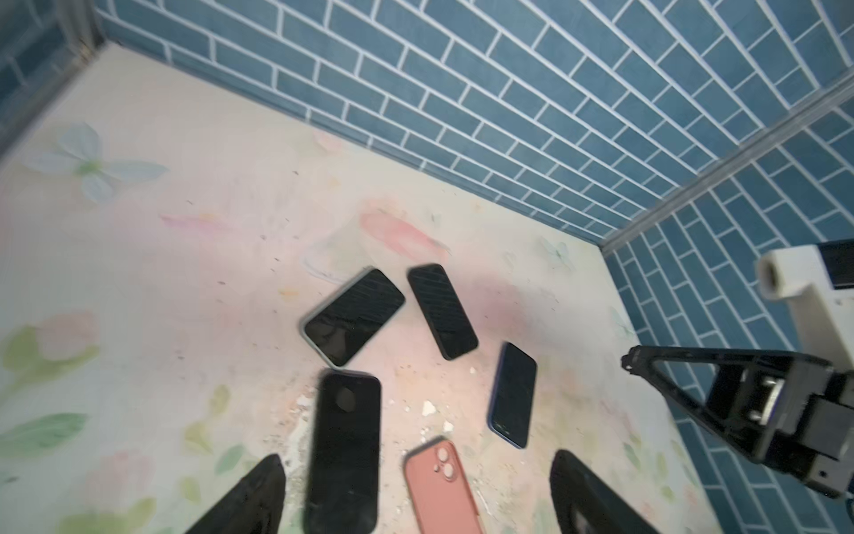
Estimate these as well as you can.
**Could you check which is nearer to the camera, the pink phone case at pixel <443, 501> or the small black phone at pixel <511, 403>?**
The pink phone case

